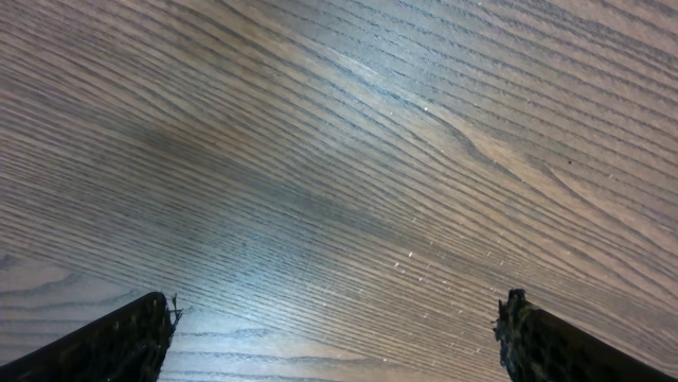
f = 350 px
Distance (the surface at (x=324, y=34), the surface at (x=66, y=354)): 0.16 m.
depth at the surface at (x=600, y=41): 0.19 m.
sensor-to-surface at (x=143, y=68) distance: 0.16 m.
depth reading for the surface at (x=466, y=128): 0.20 m.
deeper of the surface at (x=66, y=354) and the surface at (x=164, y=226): The surface at (x=164, y=226).
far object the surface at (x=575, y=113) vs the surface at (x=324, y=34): The surface at (x=575, y=113).
